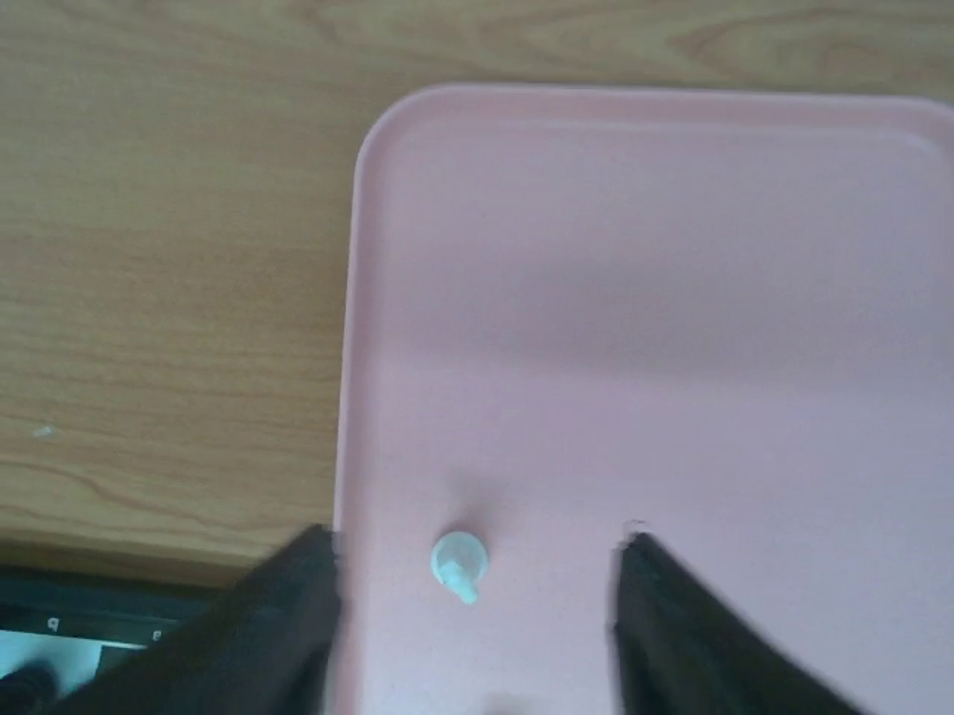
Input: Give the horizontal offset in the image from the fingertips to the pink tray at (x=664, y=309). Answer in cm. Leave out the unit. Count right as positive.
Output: 6.1
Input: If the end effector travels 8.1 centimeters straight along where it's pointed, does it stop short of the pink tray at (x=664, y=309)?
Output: yes
